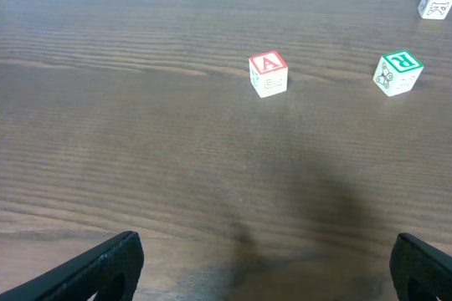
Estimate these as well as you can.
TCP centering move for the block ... 4 mm to the right; 24 mm up.
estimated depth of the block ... 256 mm.
